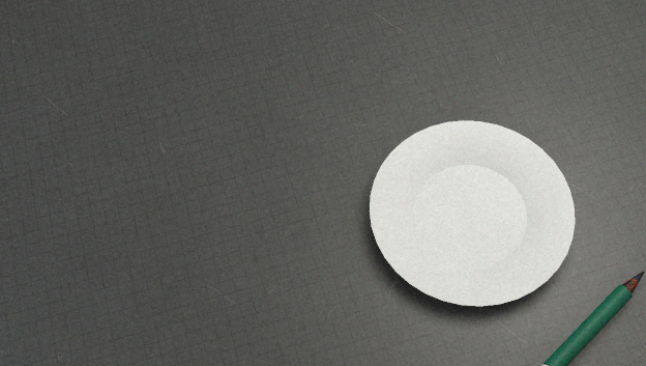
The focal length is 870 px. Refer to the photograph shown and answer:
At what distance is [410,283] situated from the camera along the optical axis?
0.61 m

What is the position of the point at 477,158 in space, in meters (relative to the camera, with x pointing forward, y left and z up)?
(0.662, -0.119, 0.019)

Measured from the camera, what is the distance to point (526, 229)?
0.64m

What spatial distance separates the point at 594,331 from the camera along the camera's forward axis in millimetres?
592

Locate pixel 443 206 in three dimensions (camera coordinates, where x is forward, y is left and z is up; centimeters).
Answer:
(64.7, -9.1, -1.8)

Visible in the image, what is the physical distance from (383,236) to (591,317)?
0.16m

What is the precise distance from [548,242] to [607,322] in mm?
70

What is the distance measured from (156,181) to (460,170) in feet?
0.77

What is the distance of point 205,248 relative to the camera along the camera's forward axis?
2.116 feet

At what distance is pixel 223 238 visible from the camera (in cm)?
64.8

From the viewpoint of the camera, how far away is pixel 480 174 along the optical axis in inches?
25.92

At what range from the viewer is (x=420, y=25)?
73.0 centimetres

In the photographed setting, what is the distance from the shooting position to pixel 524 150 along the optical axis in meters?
0.66

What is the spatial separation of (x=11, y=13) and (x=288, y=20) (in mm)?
238

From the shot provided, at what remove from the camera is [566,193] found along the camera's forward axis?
63.7cm

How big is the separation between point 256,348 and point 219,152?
16.1 cm

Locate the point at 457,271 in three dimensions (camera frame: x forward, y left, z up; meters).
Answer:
(0.620, -0.096, -0.063)
